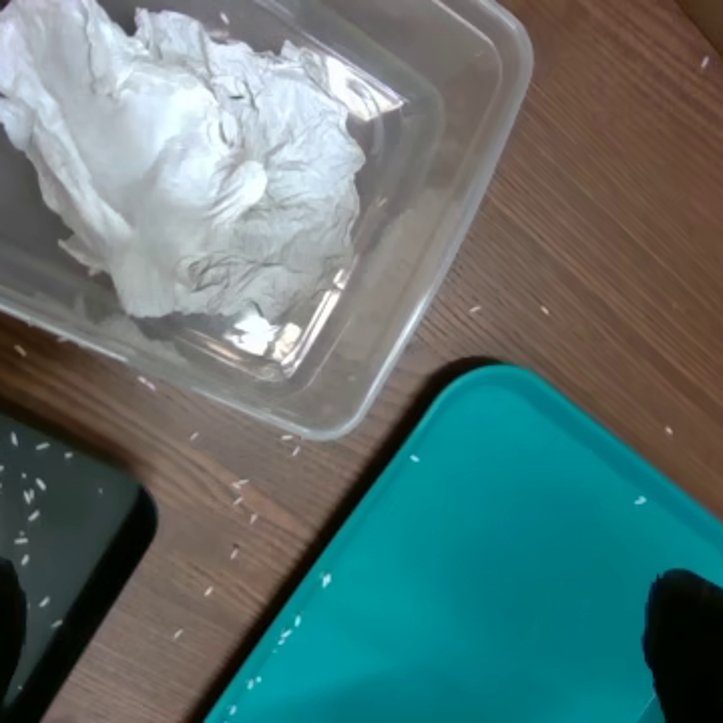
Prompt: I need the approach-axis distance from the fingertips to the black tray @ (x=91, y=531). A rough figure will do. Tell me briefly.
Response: About 20 cm.

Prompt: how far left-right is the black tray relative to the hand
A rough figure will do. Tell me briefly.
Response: 13 cm left, roughly.

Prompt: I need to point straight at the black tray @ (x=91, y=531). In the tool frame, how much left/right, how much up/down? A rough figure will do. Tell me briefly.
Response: Move the gripper 13 cm left and 16 cm down.

